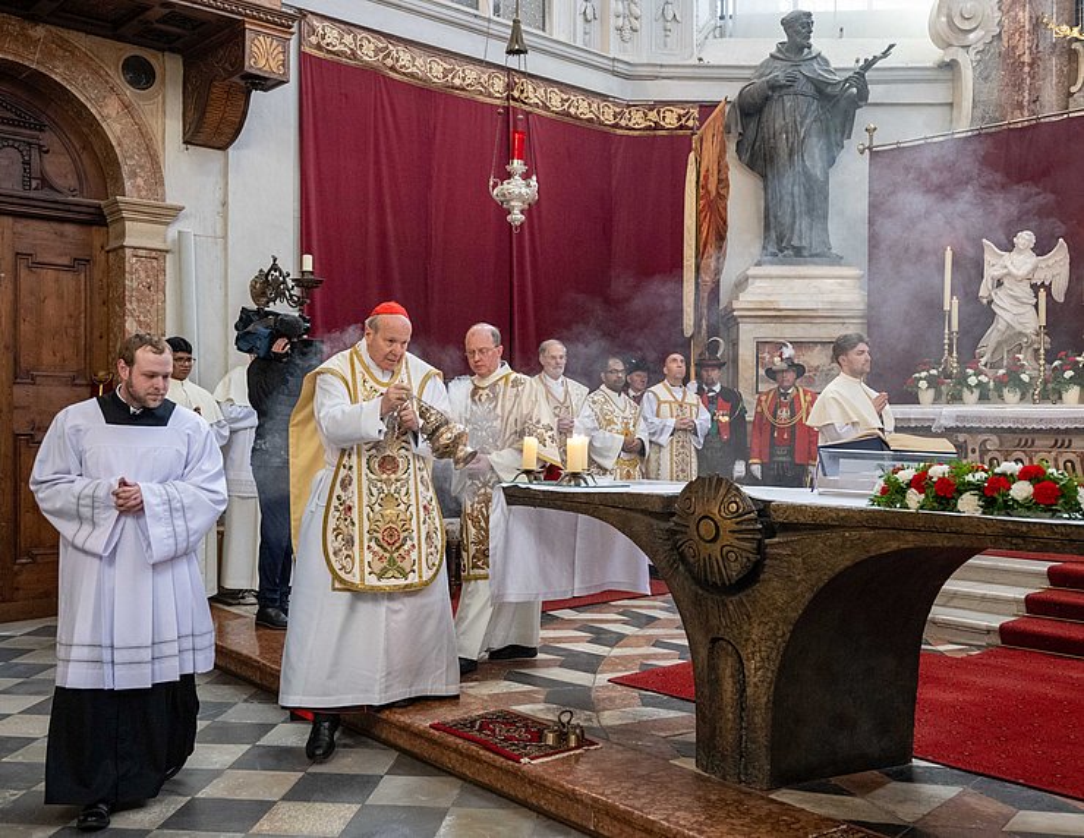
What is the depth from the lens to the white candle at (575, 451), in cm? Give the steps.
Edges: (578, 434), (575, 472)
Actual size across the line of sight ≈ 14.1 cm
Size in pixels = √((578 − 575)² + (472 − 434)²) = 38 px
Focal length ≈ 1110 px
Depth = focal length × actual size / size in pixels = 1110 × 14.1 / 38 = 411.9 cm
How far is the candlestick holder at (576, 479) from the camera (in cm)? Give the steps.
Edges: (557, 480), (596, 482)
Actual size across the line of sight ≈ 14.5 cm
Size in pixels = √((596 − 557)² + (482 − 480)²) = 39 px
Depth = focal length × actual size / size in pixels = 1110 × 14.5 / 39 = 412.7 cm
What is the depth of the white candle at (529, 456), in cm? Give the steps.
Edges: (531, 436), (528, 471)
Actual size across the line of sight ≈ 13.2 cm
Size in pixels = √((531 − 528)² + (471 − 436)²) = 35 px
Depth = focal length × actual size / size in pixels = 1110 × 13.2 / 35 = 418.6 cm
